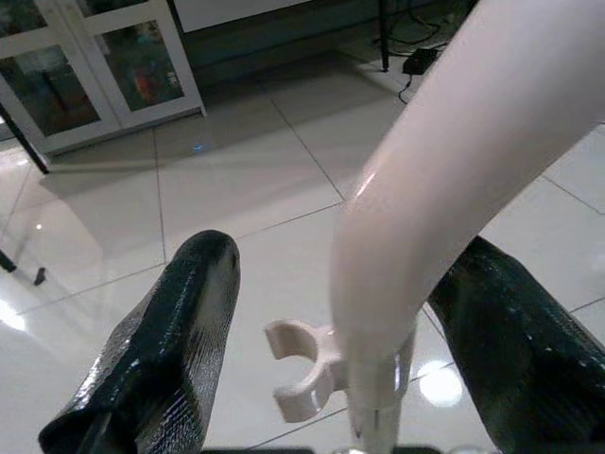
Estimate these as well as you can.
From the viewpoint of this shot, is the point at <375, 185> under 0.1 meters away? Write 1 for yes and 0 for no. 1
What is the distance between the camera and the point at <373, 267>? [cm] 7.2
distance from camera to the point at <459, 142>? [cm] 6.2
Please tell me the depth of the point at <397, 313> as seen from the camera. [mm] 78
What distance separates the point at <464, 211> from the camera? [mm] 65
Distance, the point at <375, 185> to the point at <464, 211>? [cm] 1.6
